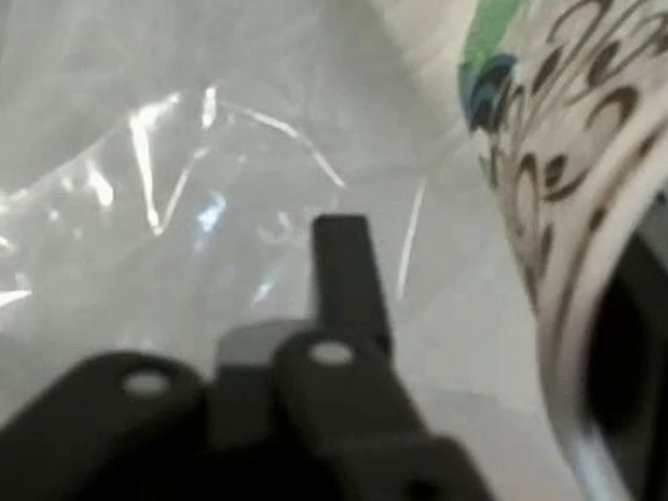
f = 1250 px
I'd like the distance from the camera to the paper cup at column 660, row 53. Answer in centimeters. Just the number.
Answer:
16.3
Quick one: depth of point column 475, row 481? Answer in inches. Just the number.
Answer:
4.0
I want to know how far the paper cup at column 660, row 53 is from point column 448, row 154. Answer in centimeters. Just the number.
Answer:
10.6
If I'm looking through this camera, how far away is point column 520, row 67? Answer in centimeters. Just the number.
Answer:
20.9
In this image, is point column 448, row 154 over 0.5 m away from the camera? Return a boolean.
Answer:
false
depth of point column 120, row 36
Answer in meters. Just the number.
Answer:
0.239
